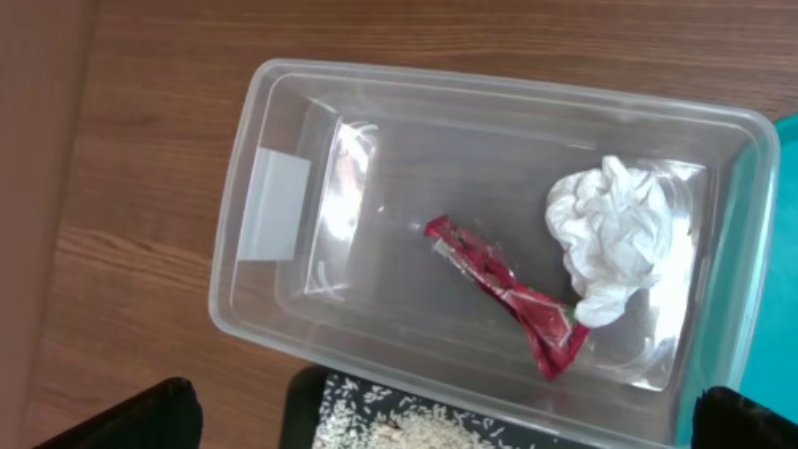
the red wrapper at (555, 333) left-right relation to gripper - right
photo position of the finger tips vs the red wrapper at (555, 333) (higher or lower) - lower
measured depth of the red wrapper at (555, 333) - 35.5 centimeters
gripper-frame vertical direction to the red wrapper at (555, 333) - down
